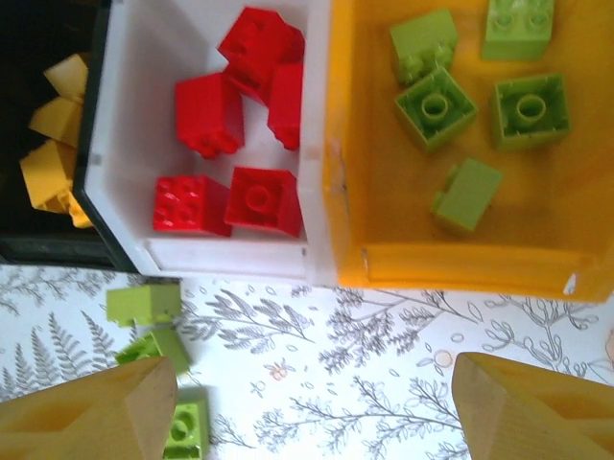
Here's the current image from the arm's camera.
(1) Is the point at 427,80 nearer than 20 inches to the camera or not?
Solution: yes
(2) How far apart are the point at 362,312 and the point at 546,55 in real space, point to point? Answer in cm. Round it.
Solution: My estimate is 18 centimeters.
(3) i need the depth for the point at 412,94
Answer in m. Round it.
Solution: The camera is 0.20 meters from the point at 412,94.
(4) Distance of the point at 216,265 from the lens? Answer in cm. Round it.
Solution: The depth is 21 centimeters.
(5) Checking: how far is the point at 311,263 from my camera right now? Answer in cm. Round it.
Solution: I'd estimate 18 centimeters.
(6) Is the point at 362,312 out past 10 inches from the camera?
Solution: no
